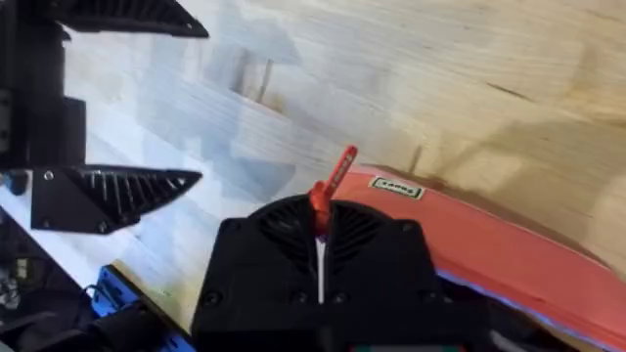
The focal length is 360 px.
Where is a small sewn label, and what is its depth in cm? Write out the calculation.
Location: (381, 182)
Edges: (371, 180), (422, 194)
Size in the image = √((422 - 371)² + (194 - 180)²) = 53 px
Physical size ≈ 3.6 cm
Distance = focal length · physical size / size in the image = 360 · 3.6 / 53 = 24.5 cm
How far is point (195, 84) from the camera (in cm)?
41.0
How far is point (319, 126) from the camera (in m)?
0.342
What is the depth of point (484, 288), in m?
0.203
